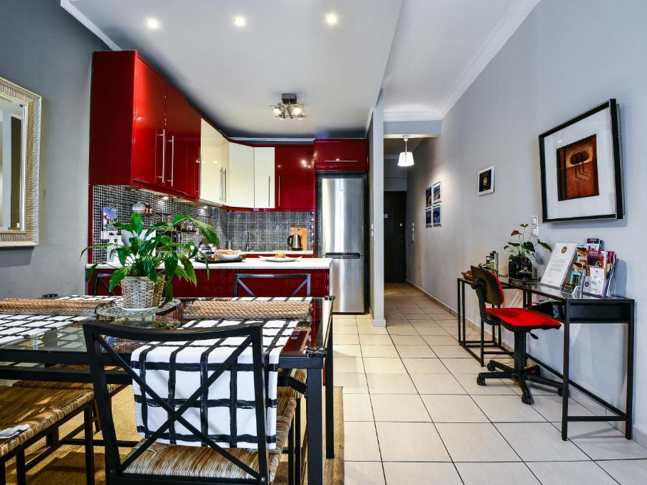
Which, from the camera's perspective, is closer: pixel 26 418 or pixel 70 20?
pixel 26 418

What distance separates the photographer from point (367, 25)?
96.7 inches

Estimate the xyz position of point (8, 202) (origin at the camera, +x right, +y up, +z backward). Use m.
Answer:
(-1.73, 0.22, -1.99)

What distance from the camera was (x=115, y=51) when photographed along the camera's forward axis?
102 inches

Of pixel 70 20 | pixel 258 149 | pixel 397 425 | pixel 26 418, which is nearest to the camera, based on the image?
pixel 26 418

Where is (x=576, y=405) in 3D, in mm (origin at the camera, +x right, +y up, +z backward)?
(1604, -1032, -2181)

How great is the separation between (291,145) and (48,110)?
313cm

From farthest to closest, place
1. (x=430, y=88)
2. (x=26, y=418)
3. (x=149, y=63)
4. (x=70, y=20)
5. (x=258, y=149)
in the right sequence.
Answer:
(x=258, y=149) → (x=430, y=88) → (x=149, y=63) → (x=70, y=20) → (x=26, y=418)

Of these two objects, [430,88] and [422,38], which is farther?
[430,88]

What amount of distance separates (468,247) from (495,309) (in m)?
1.52

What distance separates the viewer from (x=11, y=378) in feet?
3.24

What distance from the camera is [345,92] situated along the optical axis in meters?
3.61

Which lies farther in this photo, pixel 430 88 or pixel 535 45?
pixel 430 88

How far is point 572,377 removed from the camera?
2.29 meters

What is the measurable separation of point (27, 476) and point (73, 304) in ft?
2.63

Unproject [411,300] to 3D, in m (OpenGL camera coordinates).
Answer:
(1.48, -0.96, -5.81)

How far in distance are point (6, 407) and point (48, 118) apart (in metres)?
1.78

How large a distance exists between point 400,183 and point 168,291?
7226mm

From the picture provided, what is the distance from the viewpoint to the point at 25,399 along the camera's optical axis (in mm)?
1322

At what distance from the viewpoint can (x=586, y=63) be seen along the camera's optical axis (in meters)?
2.09

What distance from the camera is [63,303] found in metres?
1.53

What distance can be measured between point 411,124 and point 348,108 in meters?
1.40

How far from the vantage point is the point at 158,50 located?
9.31ft
